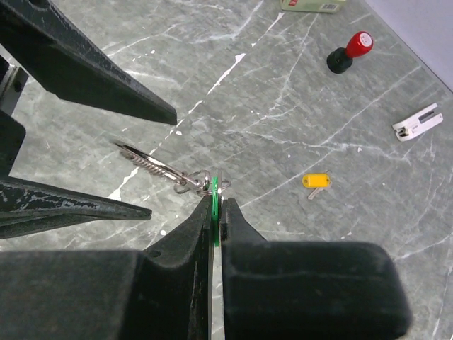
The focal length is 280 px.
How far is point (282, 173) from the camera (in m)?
0.441
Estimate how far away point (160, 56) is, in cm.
41.3
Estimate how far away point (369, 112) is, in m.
0.510
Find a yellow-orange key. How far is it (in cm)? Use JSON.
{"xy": [315, 180], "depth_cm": 45.0}
